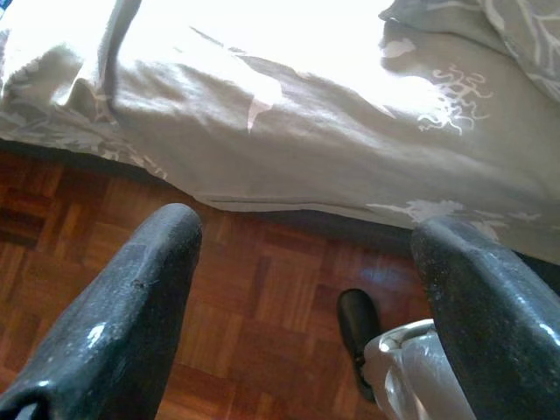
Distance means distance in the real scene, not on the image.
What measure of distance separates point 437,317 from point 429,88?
9.05 inches

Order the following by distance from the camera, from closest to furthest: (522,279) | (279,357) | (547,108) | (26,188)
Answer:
(522,279) < (547,108) < (279,357) < (26,188)

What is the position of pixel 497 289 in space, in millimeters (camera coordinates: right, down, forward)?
(40, 16, 66)

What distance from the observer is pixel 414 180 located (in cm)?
30.2

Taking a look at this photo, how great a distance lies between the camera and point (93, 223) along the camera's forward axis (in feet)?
2.55

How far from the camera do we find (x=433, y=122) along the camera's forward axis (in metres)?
0.27

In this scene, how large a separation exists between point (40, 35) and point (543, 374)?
0.43 meters

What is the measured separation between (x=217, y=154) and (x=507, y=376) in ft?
1.01

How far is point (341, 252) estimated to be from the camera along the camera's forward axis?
0.69 m

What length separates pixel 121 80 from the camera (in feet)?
1.05

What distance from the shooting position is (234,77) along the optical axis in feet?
0.98

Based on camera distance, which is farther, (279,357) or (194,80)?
(279,357)

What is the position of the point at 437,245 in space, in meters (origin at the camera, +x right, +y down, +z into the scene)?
(0.038, 0.010, 0.088)

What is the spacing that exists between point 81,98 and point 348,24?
253mm

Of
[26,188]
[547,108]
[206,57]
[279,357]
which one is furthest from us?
[26,188]

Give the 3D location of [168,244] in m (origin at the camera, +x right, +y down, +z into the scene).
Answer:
(-0.026, 0.008, 0.077)

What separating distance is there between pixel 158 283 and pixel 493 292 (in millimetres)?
64

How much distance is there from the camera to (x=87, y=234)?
0.77 m

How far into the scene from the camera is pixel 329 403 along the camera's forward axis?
2.151 feet

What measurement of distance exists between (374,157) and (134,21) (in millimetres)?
248

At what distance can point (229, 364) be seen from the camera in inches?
27.10

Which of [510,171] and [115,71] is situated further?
[115,71]
